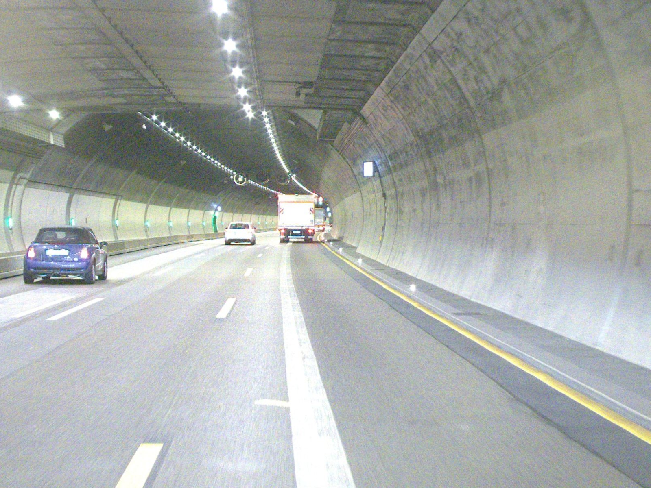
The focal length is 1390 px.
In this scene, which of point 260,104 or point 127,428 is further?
point 260,104

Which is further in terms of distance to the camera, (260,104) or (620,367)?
(260,104)

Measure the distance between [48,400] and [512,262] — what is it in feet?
41.6

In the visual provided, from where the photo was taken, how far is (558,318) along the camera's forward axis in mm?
18480

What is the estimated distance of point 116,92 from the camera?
40258 mm

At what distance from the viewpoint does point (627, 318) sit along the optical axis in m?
15.1

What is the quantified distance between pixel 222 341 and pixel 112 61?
16.0 metres

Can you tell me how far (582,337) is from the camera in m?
16.8

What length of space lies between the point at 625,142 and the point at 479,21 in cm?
548

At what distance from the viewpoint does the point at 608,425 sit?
10.7 meters

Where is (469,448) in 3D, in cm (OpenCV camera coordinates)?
(99, 140, 963)

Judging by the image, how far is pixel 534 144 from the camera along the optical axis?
21372 mm

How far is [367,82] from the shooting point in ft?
114

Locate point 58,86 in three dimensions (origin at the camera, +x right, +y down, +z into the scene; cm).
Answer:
(-717, -422, 3737)

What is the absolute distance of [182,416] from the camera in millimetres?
11075

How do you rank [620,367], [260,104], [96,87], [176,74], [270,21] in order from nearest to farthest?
1. [620,367]
2. [270,21]
3. [176,74]
4. [96,87]
5. [260,104]

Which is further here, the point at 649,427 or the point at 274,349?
the point at 274,349

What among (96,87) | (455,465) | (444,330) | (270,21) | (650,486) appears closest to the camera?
(650,486)

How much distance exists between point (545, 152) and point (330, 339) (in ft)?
15.4

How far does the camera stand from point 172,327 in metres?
20.4

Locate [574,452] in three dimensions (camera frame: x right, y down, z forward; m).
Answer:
(1.71, 1.41, 9.57)

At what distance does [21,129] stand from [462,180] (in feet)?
83.0

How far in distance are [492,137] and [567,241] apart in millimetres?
6254
